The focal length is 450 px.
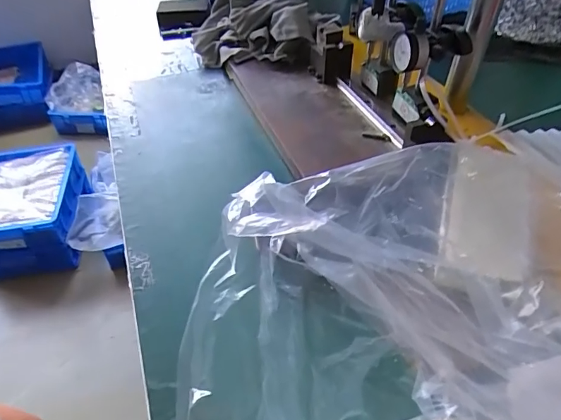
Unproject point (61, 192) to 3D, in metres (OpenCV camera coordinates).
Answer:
(-0.702, -0.058, 1.400)

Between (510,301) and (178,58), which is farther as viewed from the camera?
(178,58)

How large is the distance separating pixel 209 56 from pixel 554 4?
0.58m

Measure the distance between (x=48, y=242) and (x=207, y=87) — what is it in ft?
3.04

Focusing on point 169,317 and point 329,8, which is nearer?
point 169,317

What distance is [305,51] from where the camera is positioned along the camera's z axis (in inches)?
24.78

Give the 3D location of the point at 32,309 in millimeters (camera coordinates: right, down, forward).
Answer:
(-758, 302, 1334)

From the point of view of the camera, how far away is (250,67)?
2.172 feet

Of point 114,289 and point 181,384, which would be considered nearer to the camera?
point 181,384

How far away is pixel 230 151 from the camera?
21.38 inches

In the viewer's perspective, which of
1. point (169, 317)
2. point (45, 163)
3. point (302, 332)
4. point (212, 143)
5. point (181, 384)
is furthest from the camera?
point (45, 163)

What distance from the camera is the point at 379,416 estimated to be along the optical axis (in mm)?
285

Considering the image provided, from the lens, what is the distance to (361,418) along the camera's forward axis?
0.929 feet

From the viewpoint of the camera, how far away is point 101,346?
1.19 meters

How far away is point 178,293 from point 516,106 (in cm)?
52.0

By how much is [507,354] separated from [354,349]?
4.55 inches

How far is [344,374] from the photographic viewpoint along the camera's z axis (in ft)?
0.87

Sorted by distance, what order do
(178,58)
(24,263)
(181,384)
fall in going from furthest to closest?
1. (24,263)
2. (178,58)
3. (181,384)

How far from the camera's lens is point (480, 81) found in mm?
633

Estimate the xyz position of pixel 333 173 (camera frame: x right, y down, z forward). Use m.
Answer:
(0.028, -0.020, 0.243)

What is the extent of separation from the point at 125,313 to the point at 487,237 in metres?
1.11

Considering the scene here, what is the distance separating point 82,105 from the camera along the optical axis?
2000mm

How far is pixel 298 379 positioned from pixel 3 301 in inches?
55.24
